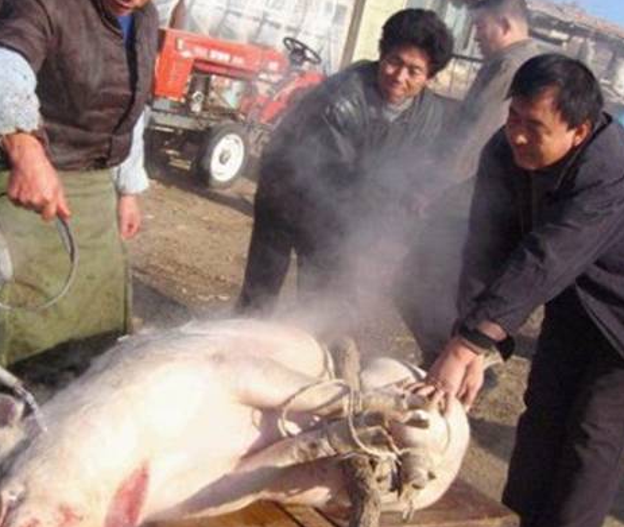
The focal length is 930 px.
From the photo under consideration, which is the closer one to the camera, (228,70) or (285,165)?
(285,165)

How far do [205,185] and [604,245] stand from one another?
7.11 metres

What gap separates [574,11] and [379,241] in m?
22.2

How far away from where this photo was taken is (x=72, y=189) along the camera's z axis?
313 cm

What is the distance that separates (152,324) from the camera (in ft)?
19.1

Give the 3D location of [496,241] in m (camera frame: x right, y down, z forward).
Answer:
(0.77, -0.09, 3.98)

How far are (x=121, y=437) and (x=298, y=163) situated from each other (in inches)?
91.4

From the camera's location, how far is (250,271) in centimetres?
479

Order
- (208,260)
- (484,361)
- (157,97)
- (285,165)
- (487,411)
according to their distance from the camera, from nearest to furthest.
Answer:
(484,361), (285,165), (487,411), (208,260), (157,97)

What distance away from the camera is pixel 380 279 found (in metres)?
5.03

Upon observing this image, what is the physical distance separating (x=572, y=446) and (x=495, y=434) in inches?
70.9

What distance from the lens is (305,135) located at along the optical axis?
4.48m

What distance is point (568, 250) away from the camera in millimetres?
3172

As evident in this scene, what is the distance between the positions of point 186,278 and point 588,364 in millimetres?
3891

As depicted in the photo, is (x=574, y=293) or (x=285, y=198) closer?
(x=574, y=293)

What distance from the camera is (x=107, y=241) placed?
333 centimetres

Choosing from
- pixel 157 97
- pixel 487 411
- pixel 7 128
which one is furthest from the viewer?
pixel 157 97

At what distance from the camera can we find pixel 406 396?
115 inches

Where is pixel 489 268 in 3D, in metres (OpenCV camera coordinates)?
(0.75, 0.02, 3.98)

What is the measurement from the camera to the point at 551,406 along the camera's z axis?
12.9 feet

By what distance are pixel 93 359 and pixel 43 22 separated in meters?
1.12

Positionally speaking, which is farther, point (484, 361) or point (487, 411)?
point (487, 411)

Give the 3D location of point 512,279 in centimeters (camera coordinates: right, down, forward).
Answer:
(67, 5, 314)
